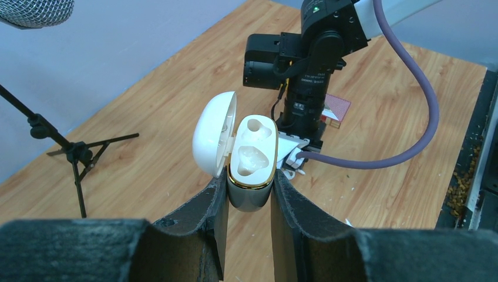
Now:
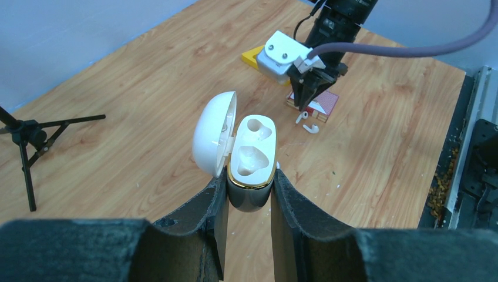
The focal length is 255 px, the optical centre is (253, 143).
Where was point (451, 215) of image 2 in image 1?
[473, 215]
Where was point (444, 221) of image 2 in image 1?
[465, 220]
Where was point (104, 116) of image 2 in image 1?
[138, 134]
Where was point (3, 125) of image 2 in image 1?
[59, 147]
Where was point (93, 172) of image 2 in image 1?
[130, 184]
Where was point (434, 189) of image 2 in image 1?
[454, 188]
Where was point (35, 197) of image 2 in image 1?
[85, 206]
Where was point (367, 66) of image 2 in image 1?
[380, 70]
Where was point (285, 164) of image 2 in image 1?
[300, 169]
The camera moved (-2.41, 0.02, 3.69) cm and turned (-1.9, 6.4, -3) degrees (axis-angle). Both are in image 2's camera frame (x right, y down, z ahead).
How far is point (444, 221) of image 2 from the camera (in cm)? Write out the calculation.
Same point in image 1: (465, 220)
Lens distortion: small
With the camera's turn undone = (465, 220) rotated by (1.9, -6.4, 3) degrees = (415, 215)
Disparity in x = 415 − 444 = -29 px
Pixels from centre = 415 − 253 = 162 px
Depth = (focal length × move right − pixels from centre × move ahead) / disparity = (255 × (-2.41) − 162 × 3.69) / (-29) = (-614.55 − 597.78) / (-29) = -1212.33 / (-29) = 41.8 cm
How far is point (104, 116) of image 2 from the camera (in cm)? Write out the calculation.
Same point in image 1: (138, 134)
Lens distortion: small
With the camera's turn undone = (138, 134) rotated by (1.9, -6.4, 3) degrees = (102, 118)
Disparity in x = 102 − 104 = -2 px, too small to triangulate
Estimated depth ≈ 47.6 cm
